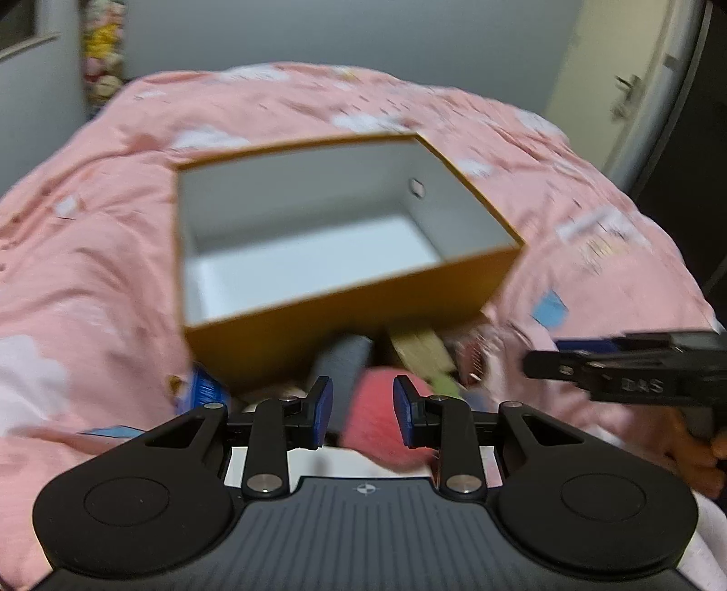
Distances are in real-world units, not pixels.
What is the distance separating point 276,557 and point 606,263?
1.272ft

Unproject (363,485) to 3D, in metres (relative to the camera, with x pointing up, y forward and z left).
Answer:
(-0.036, 0.060, 0.000)

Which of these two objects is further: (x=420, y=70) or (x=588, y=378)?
(x=420, y=70)

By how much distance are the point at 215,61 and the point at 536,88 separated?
2295mm

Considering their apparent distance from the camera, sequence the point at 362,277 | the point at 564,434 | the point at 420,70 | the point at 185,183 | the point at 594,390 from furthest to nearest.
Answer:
1. the point at 420,70
2. the point at 362,277
3. the point at 185,183
4. the point at 594,390
5. the point at 564,434

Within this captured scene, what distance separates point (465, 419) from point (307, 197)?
1.217ft

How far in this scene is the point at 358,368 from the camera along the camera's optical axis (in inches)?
9.44

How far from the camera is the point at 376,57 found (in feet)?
5.697

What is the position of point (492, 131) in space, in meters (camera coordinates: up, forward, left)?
(0.534, 0.906, -0.395)

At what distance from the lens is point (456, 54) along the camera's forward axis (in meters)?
1.768

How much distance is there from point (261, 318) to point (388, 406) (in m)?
0.102

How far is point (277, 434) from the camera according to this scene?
3.15 inches

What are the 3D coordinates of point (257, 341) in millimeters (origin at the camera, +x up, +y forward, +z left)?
(-26, 224, 74)

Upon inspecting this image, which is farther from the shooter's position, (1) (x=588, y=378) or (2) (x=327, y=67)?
(2) (x=327, y=67)

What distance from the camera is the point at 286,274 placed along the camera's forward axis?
0.375 m

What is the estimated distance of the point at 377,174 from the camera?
41.7cm

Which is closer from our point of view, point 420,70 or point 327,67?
point 327,67

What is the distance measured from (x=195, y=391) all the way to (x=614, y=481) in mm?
221

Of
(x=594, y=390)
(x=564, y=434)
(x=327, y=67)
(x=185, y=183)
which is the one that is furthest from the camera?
(x=327, y=67)

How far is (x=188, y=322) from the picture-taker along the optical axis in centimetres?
21.1

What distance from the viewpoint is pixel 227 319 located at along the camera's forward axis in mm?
199

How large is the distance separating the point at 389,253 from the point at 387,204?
0.093 metres

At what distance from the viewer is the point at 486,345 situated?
0.840 ft
